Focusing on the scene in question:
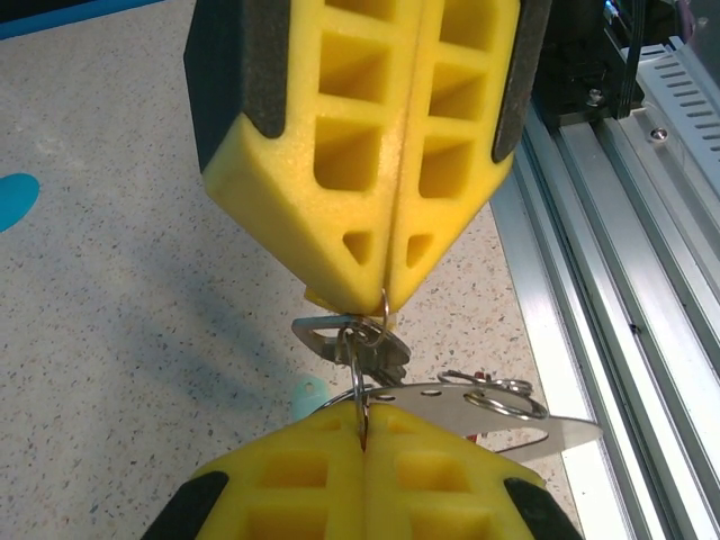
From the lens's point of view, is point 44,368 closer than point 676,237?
No

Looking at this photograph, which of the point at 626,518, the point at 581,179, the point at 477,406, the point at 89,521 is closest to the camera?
the point at 477,406

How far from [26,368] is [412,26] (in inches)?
13.92

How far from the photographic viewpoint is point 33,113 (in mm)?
472

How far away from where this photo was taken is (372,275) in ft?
0.240

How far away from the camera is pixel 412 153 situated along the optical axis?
6.9 cm

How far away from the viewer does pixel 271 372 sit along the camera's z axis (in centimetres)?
26.6

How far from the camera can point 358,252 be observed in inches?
2.89

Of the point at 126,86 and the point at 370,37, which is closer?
the point at 370,37

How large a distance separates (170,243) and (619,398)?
31.4 cm

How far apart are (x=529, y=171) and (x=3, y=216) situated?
0.448 m

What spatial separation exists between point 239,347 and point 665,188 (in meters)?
0.291

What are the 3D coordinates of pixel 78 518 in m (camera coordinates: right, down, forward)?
(-0.158, 0.139, 0.243)

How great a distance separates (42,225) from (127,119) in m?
0.132

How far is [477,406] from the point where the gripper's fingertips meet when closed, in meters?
0.035

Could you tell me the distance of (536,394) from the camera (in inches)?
9.06

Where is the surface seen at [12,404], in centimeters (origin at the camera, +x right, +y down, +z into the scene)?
(-23.1, 9.0, 28.8)

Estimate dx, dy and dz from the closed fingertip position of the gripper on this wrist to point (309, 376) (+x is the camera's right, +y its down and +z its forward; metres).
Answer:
(-0.031, 0.029, 0.167)

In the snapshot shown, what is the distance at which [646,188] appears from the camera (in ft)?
0.919

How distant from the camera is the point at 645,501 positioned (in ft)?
0.662

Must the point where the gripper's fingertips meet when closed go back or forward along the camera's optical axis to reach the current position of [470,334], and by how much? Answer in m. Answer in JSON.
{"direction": "forward", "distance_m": 0.160}

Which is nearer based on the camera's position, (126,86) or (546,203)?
(546,203)

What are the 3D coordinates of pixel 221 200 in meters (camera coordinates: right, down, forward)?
(-0.024, -0.012, 0.077)

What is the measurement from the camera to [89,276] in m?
0.334

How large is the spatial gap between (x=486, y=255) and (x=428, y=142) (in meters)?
0.216

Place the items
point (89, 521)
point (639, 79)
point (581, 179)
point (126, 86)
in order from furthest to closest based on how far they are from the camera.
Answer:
point (126, 86), point (639, 79), point (581, 179), point (89, 521)

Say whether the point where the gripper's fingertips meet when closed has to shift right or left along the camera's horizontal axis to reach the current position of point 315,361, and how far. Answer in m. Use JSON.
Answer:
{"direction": "left", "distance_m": 0.028}
